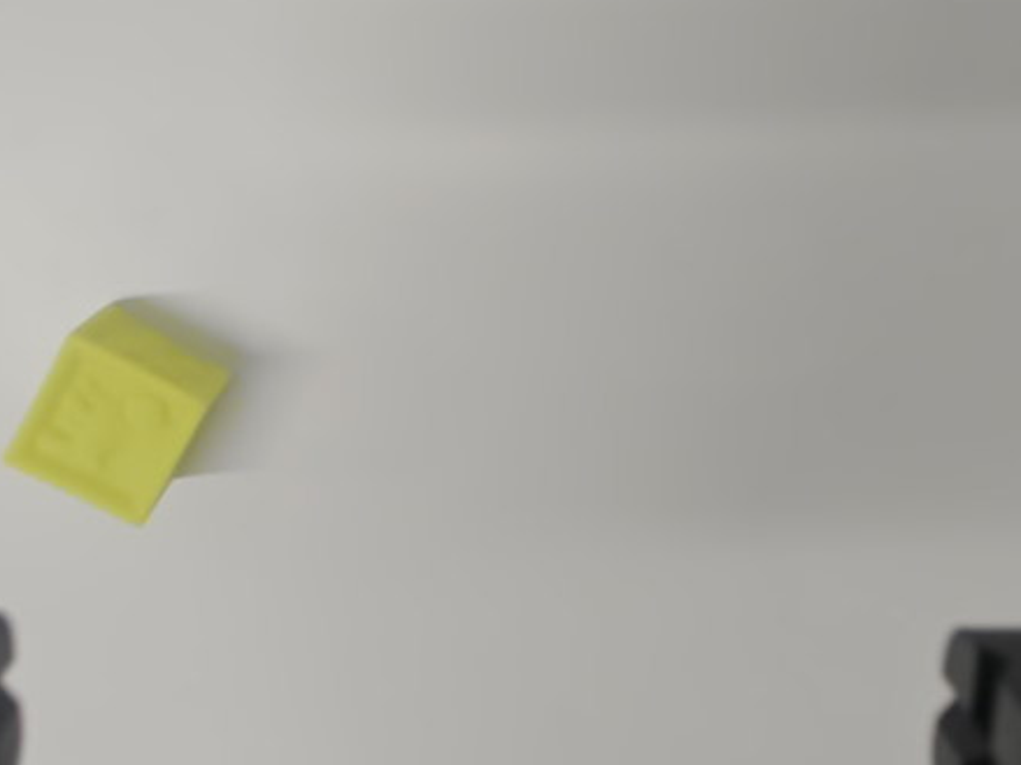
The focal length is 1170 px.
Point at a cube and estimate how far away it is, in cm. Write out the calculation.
Location: (117, 412)
Opposite edges: (72, 492), (164, 333)
Apparent span = sqrt((164 - 72)^2 + (492 - 333)^2) = 184 px
Actual span: about 6.9 cm
Distance = focal length * actual span / apparent span = 1170 * 6.9 / 184 = 43.9 cm
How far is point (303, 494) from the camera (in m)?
0.480
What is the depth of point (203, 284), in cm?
46.1
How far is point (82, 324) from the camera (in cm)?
43.0
